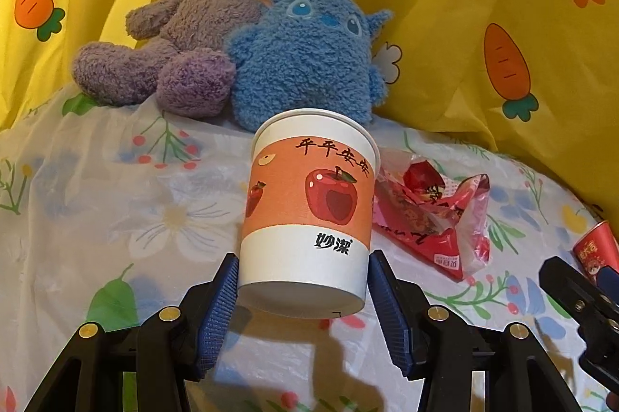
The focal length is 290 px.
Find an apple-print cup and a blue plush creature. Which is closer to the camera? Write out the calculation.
Apple-print cup: pixel (306, 229), depth ≈ 10.2 cm
Blue plush creature: pixel (306, 55), depth ≈ 28.3 cm
Compare the depths: 10.2 < 28.3
Answer: apple-print cup
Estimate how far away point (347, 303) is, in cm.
10.5
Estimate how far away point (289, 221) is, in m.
0.104
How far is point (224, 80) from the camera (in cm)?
26.7
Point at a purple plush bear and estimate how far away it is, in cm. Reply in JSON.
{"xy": [182, 66], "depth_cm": 25.1}
